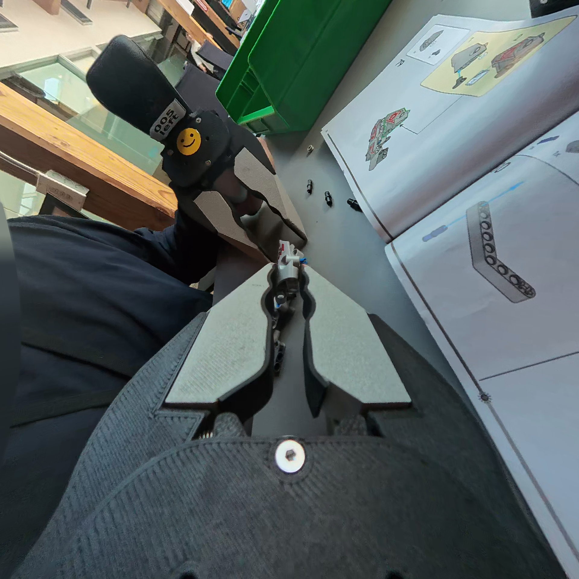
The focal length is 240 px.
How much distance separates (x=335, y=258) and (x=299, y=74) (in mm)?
244

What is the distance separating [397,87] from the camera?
0.698ft

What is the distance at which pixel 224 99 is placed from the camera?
17.11 inches

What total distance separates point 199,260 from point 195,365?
1.288ft

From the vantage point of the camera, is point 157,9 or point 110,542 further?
point 157,9

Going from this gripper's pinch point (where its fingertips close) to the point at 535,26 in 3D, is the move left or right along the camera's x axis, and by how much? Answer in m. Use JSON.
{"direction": "right", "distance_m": 0.133}

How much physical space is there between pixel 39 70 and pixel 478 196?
4.96 m

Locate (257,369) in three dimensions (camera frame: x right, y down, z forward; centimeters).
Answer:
(-1.0, 2.4, 7.2)

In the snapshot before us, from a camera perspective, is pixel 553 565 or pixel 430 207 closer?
pixel 553 565

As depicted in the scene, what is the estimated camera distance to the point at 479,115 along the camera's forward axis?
5.02 inches

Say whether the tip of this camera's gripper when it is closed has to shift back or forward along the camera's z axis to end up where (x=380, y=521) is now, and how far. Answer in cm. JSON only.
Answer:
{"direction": "back", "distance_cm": 11.1}

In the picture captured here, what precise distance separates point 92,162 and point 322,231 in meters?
0.95

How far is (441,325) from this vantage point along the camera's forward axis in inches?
4.24

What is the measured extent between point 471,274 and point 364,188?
9.7 cm

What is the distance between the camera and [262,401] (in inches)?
2.92

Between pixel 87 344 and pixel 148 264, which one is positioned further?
pixel 148 264

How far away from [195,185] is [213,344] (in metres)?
0.21

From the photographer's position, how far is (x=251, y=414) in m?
0.07

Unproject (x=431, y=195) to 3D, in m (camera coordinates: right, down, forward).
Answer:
(0.081, -0.053, 0.138)

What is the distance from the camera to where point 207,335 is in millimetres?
84

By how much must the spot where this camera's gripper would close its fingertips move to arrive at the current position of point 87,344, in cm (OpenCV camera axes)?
(-22.1, 7.5, 11.3)

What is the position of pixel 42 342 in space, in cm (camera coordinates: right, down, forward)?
(-24.6, 5.3, 24.2)

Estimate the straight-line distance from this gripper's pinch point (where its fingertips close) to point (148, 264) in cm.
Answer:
31.8

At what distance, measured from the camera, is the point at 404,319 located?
13.2cm

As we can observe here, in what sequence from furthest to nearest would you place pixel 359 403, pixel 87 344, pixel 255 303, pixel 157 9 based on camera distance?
pixel 157 9
pixel 87 344
pixel 255 303
pixel 359 403

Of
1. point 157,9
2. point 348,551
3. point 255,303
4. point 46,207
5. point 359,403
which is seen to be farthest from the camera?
point 157,9

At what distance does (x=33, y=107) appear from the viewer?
75.8 centimetres
